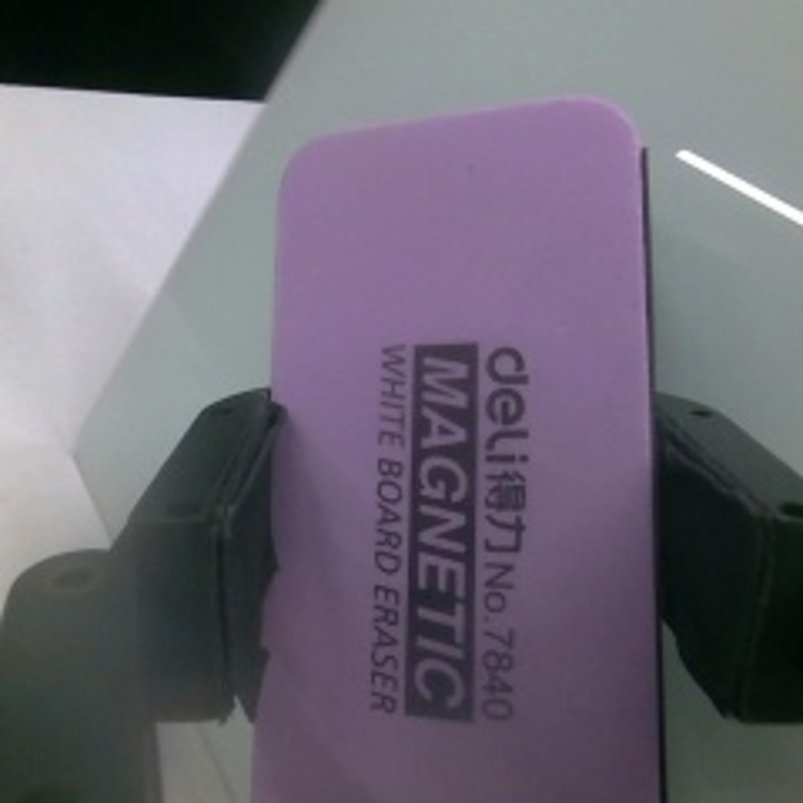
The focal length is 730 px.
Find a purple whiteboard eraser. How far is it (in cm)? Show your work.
Location: (460, 690)
Edge pixels: (279, 451), (650, 451)
Apparent size = 650 - 279 = 371 px
True size ≈ 4.2 cm
Distance from the camera = focal length · true size / apparent size = 730 · 4.2 / 371 = 8.3 cm
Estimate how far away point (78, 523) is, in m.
0.203
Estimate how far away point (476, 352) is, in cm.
8.1
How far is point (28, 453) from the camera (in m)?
0.217
